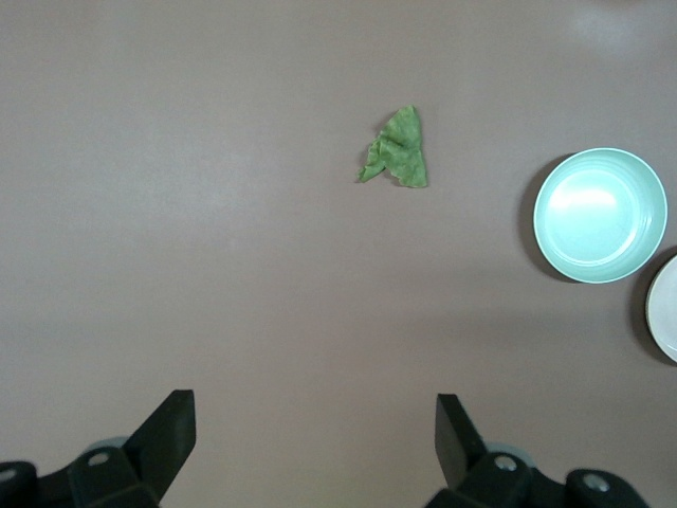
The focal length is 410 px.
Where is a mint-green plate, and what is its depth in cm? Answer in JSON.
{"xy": [600, 211], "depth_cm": 61.7}
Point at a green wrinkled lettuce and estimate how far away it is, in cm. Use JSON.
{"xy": [396, 148], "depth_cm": 59.1}
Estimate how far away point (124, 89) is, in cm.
59.8
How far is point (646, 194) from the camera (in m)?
0.61
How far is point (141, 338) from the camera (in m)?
0.63
